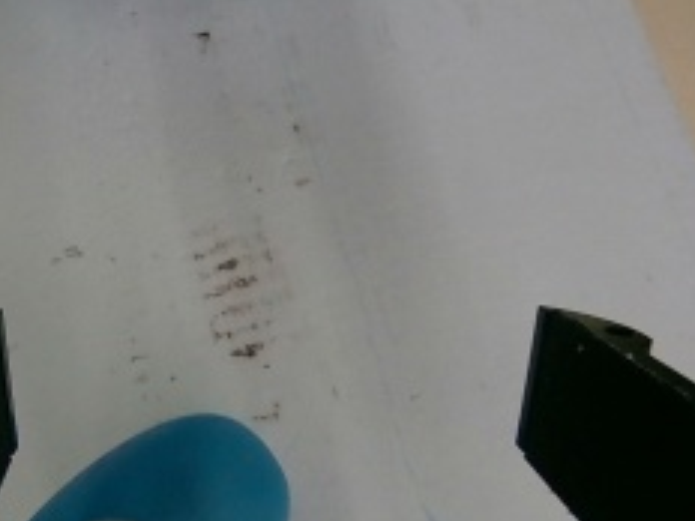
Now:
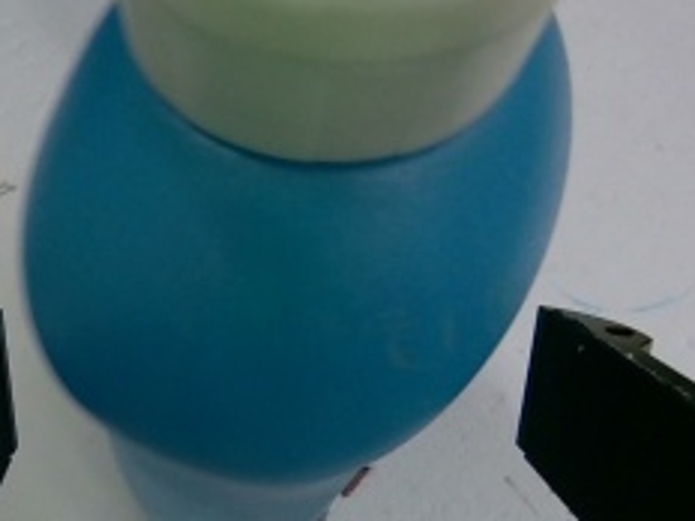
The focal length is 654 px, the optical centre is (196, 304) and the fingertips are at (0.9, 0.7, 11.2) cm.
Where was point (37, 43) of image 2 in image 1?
[143, 127]
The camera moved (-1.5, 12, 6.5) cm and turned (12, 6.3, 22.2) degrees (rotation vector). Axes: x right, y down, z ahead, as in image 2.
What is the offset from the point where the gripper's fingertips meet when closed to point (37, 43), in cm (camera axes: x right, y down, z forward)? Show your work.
In image 1: (143, 127)
Lens distortion: small
Without the rotation = (143, 127) rotated by (-12, -6.3, -22.2) degrees = (37, 309)
Shift in y = 309 − 43 = 266 px
Pixels from centre = 309 − 304 = 5 px
Depth = (focal length × move down − pixels from centre × move ahead) ÷ shift = (654 × 12 − 5 × 6.5) ÷ 266 = (7848 − 32.5) ÷ 266 = 7815.5 ÷ 266 = 29.4 cm
Right of the camera = (x − centre x) × depth ÷ focal length = (37 − 196) × 29.4 ÷ 654 = -7.1 cm
Down from the camera = (y − centre y) × depth ÷ focal length = (43 − 304) × 29.4 ÷ 654 = -11.7 cm
Offset = (right, down, depth) − fingertips = (-7.1, -11.7, 29.4) − (0.9, 0.7, 11.2) = (-8.0, -12.4, 18.2) cm
Between the fingers? no
